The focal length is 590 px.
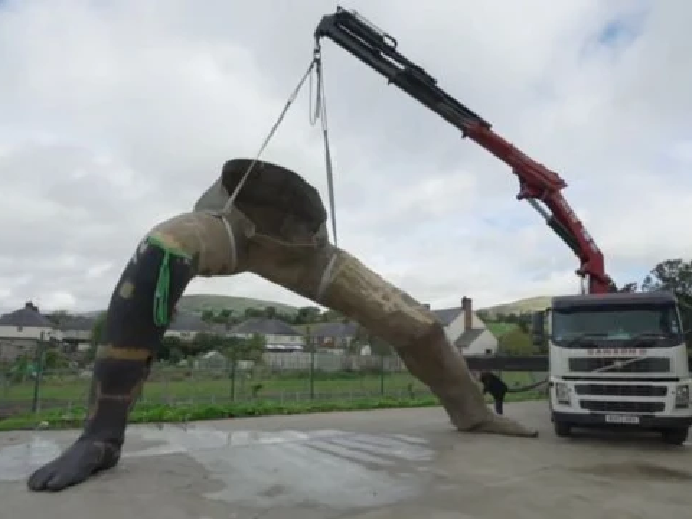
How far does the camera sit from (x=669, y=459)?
332 inches

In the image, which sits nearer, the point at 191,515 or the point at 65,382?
the point at 191,515

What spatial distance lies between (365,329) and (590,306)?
13.0 feet

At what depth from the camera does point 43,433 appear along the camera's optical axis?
10.3 metres

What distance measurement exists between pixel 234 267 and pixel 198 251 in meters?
0.85

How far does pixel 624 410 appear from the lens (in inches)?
362

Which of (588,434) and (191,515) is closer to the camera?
(191,515)

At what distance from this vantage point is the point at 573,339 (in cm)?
980

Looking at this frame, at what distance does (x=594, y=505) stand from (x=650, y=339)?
4.46 meters

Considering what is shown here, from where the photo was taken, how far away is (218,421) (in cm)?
1250

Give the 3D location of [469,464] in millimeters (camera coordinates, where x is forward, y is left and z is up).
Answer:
(7751, -1646, -2740)

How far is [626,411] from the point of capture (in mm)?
9183

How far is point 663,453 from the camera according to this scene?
8935 mm

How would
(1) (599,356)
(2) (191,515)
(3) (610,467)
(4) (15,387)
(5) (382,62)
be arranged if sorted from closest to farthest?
(2) (191,515)
(3) (610,467)
(1) (599,356)
(5) (382,62)
(4) (15,387)

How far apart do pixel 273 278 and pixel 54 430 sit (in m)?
5.41

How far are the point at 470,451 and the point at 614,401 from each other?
259cm

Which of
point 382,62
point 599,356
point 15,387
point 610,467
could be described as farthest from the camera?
point 15,387

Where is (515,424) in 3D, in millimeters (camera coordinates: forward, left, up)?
(10650, -3122, -3043)

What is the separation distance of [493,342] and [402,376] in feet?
142

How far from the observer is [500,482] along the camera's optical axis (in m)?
6.66

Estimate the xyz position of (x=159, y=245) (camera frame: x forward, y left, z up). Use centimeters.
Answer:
(677, 208, 15)

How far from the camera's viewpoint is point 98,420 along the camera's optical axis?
21.7 feet

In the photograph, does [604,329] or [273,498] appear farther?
[604,329]
